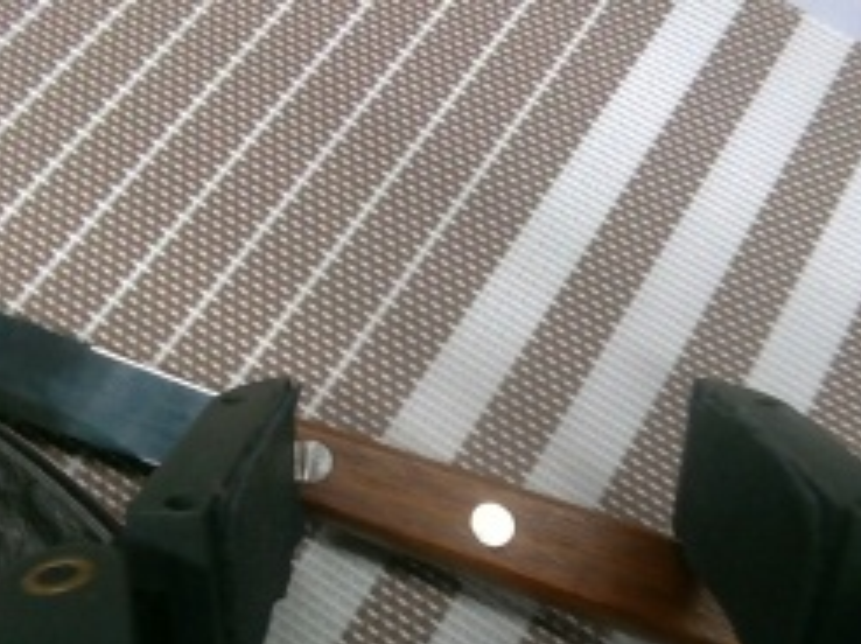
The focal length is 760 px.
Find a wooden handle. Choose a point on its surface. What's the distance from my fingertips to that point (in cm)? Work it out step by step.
Where the fingertips would meet: at (488, 464), depth ≈ 11.2 cm
Wooden handle: at (586, 561), depth ≈ 10.8 cm
Forward = object depth − fingertip depth = 10.8 − 11.2 = -0.4 cm
Right of the fingertips ≈ 1.4 cm
Down from the fingertips ≈ 1.4 cm
Distance = √(forward² + right² + down²) = √((-0.4)² + 1.4² + 1.4²) = 2.0 cm
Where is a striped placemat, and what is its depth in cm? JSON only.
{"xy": [495, 211], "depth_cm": 13.3}
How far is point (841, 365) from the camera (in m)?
0.129
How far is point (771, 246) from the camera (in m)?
0.134
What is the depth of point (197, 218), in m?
0.130
